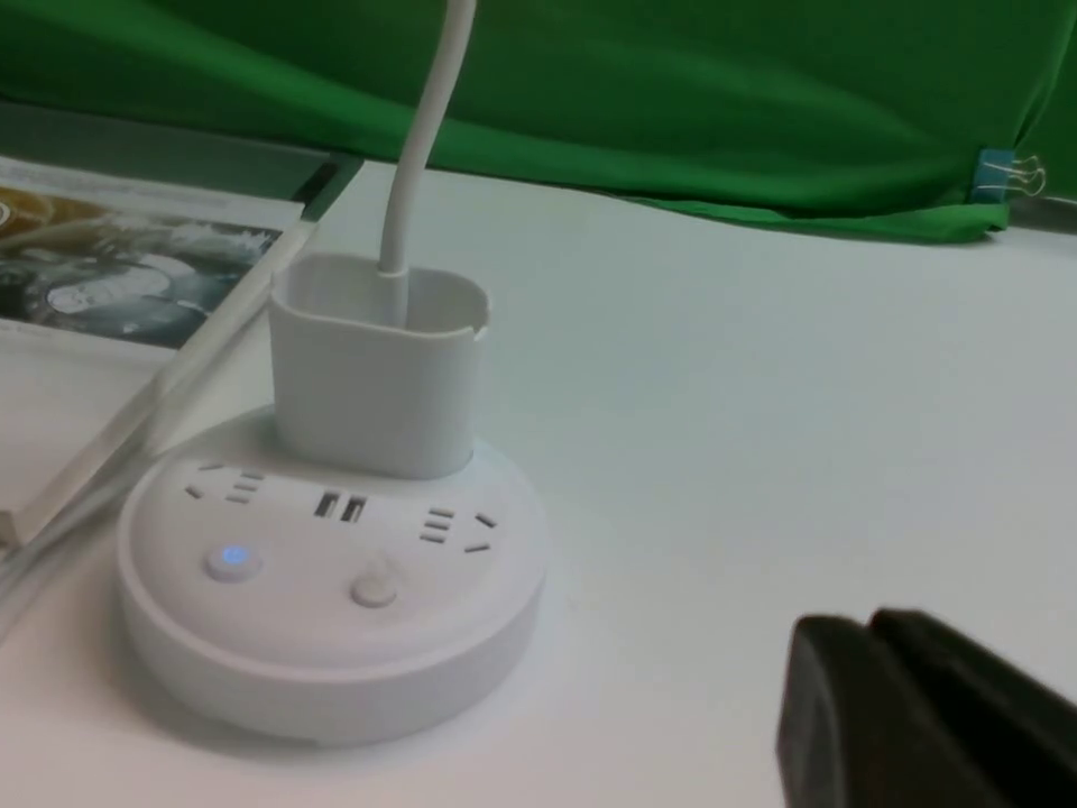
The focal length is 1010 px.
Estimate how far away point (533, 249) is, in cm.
55.0
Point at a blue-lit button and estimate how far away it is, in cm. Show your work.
Pixel: (231, 562)
Endpoints: (205, 563), (261, 563)
Size in pixels = 261 - 205 = 56 px
Real size ≈ 1.6 cm
Distance = focal length · real size / size in pixels = 1010 · 1.6 / 56 = 28.9 cm
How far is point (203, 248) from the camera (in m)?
0.447
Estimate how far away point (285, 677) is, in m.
0.272
